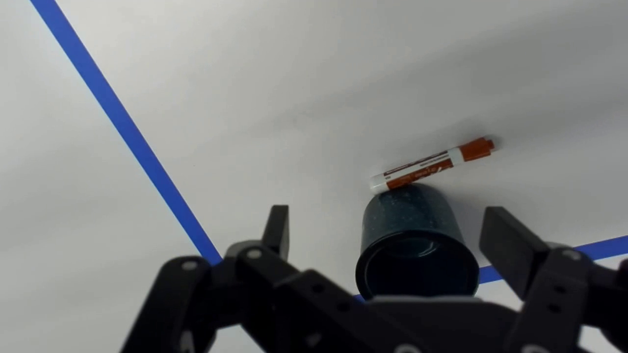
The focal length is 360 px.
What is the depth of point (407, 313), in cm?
9.2
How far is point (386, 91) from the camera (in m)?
0.326
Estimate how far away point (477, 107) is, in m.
0.321
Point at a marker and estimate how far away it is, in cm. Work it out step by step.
Location: (424, 168)
Edges: (370, 186), (494, 143)
Apparent size = sqrt((494 - 370)**2 + (186 - 143)**2) = 131 px
True size ~ 12.1 cm
Depth = focal length * true size / apparent size = 360 * 12.1 / 131 = 33.3 cm
